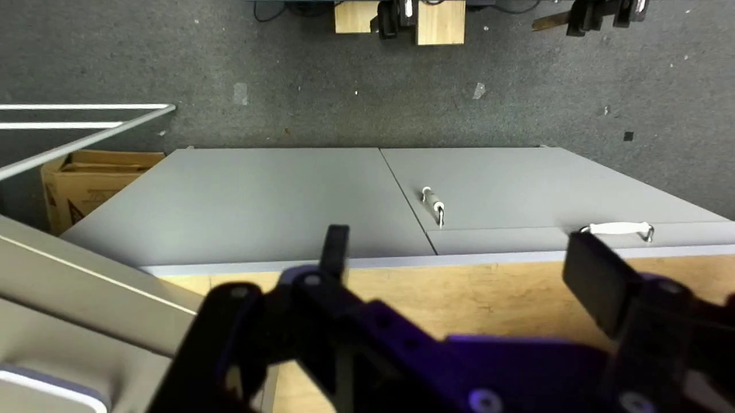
Is pixel [610, 75] nearer to the point the photo was taken from than pixel [197, 324]? Format: JSON
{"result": false}

What depth would a depth sensor at the camera report for pixel [631, 129] (feet)? Format: JSON
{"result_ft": 4.9}

Pixel [308, 61] is how far from the camera (feet)? Format: JSON
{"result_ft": 4.3}

If I drew a straight line from pixel [610, 75] to pixel [459, 111], how long would it be (feet)? Format: JSON
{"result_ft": 1.7}

What depth does the camera see pixel [432, 58] at (feet)? Format: JSON
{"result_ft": 4.4}

Distance from camera to pixel [283, 96]: does it exceed 9ft? Format: JSON
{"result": false}

